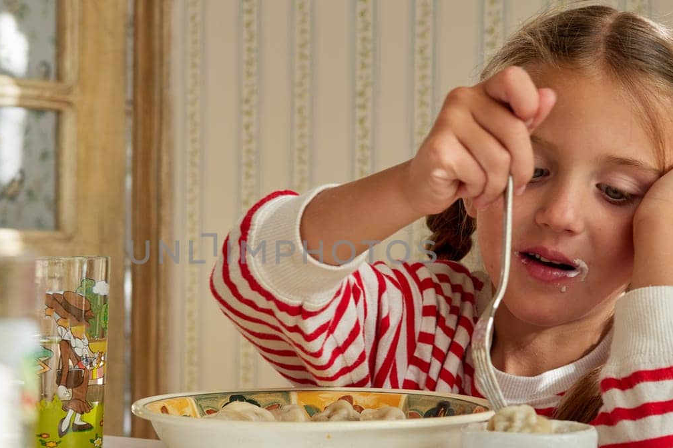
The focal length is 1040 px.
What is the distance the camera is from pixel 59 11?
2392 mm

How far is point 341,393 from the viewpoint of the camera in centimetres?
74

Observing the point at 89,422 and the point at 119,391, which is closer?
the point at 89,422

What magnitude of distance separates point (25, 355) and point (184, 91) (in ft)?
7.58

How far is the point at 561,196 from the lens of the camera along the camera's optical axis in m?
1.03

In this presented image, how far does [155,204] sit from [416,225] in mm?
686

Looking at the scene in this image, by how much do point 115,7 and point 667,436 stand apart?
198cm

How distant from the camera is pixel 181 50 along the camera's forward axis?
8.43 ft

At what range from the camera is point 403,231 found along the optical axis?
2.22 m

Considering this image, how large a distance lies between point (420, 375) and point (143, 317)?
4.89 feet

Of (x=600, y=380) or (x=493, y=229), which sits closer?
(x=600, y=380)

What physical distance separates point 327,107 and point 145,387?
0.81m

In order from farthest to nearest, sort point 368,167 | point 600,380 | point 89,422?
point 368,167 > point 600,380 > point 89,422

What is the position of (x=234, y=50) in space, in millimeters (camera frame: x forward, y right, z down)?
(2519, -248, -421)

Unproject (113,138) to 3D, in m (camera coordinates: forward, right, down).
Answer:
(2.48, -0.53, -0.21)

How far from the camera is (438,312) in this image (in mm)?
1202

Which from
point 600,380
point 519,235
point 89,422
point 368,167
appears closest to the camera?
point 89,422

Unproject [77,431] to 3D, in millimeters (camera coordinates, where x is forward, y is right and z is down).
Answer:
(625, -158, 127)

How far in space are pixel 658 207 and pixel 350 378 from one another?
1.19 feet

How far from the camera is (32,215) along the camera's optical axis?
235 cm

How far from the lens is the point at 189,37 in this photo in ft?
8.42

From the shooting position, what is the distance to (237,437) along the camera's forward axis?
56 centimetres
